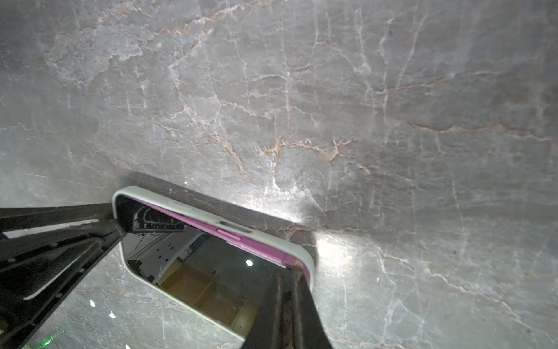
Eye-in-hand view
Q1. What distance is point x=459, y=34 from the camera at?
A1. Around 7.6 centimetres.

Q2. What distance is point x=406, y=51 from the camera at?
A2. Around 8.2 centimetres.

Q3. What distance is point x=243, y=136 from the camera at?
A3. Around 11.3 centimetres.

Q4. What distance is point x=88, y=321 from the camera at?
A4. Around 22.8 centimetres.

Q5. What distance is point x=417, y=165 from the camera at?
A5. Around 9.0 centimetres.

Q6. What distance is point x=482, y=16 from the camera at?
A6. Around 7.2 centimetres.

